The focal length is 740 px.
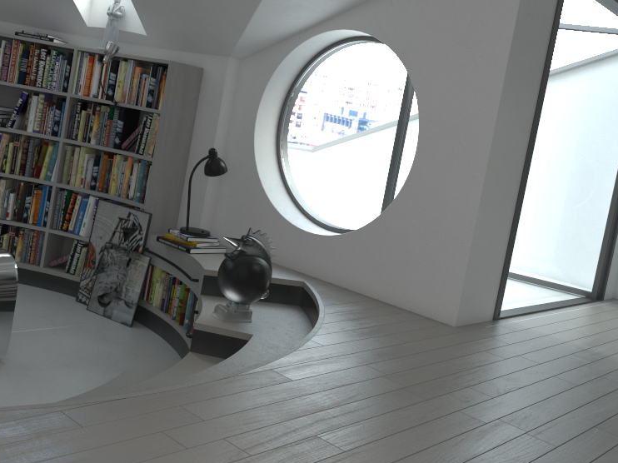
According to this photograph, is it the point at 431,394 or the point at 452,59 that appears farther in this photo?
the point at 452,59

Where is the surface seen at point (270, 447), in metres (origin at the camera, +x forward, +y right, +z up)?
(2.44, -0.13, -0.70)

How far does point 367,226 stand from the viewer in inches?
197

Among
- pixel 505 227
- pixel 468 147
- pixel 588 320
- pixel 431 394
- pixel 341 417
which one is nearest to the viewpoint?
pixel 341 417

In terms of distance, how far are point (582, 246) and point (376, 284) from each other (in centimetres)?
2426

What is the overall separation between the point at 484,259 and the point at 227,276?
163 centimetres

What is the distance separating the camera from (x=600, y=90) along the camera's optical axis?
88.1 ft

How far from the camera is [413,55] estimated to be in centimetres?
479

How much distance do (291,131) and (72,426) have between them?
110 ft

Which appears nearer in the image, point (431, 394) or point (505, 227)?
point (431, 394)

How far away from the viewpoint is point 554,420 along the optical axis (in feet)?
10.6

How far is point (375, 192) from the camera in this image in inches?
987

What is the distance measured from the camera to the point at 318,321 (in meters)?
4.11

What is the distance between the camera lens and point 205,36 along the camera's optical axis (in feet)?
18.4

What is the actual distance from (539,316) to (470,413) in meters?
2.52

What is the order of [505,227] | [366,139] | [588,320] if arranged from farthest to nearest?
[366,139]
[588,320]
[505,227]

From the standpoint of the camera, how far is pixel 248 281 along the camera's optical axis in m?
4.33

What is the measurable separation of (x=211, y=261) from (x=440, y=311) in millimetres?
1613

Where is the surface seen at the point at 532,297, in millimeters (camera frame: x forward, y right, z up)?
(6151, 1825, -536)

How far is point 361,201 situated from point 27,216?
19469 millimetres

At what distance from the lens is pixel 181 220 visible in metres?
6.02

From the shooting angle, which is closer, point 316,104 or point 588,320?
point 588,320

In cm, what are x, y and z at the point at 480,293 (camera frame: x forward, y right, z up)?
(479, 110, -39)
